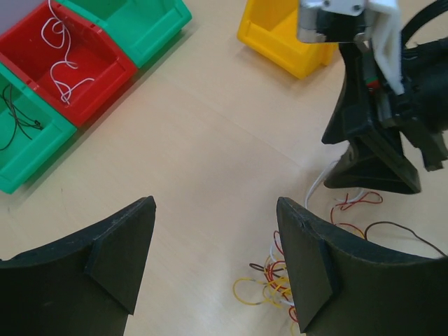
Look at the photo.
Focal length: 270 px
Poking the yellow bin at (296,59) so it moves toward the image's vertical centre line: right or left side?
right
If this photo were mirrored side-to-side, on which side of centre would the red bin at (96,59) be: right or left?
right
